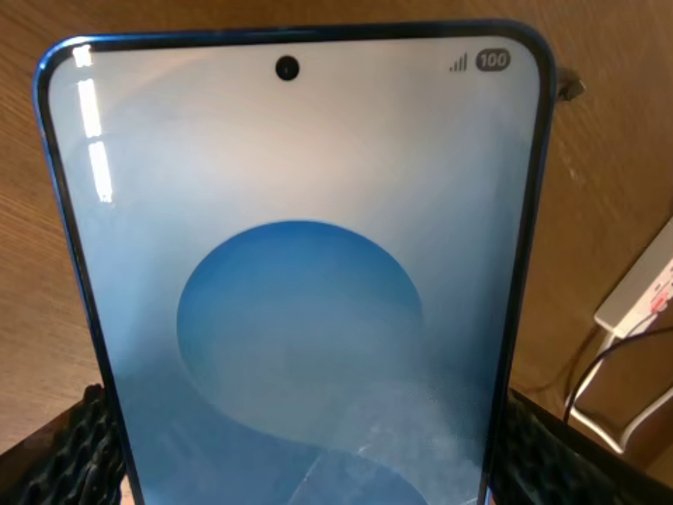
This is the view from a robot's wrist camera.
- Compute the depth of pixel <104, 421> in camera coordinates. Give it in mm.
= 82
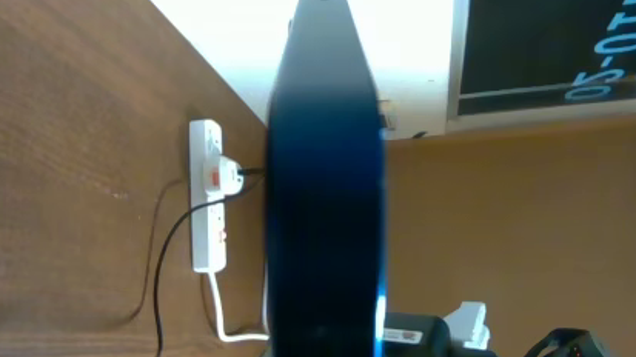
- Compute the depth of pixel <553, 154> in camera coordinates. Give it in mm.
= 1024
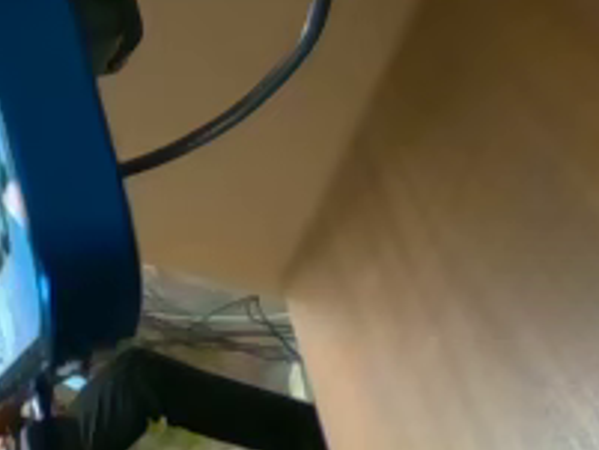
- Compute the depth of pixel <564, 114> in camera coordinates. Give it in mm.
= 582
